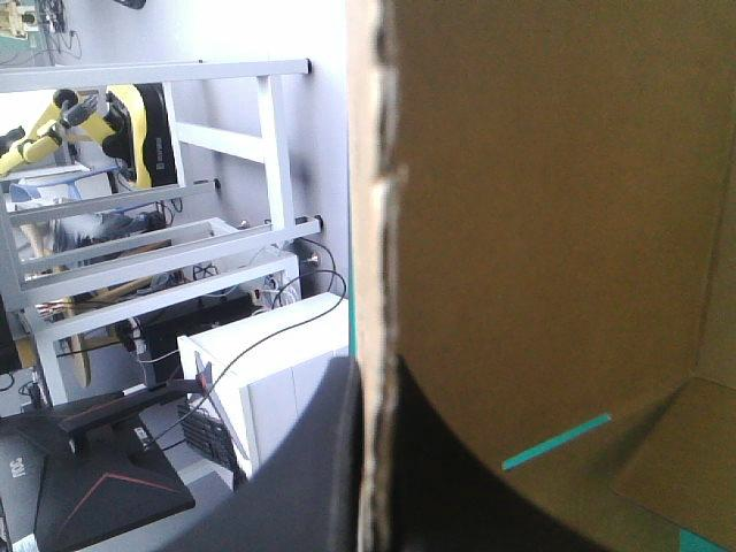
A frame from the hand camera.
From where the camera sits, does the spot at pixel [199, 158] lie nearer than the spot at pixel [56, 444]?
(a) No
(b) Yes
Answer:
a
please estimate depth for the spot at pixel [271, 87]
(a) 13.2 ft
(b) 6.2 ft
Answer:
b
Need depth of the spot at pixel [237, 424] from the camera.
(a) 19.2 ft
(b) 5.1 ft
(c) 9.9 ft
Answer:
b
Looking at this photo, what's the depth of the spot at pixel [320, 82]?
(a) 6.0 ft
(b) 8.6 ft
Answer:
a
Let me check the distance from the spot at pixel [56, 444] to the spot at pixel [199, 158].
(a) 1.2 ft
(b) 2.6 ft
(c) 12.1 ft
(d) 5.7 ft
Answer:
d
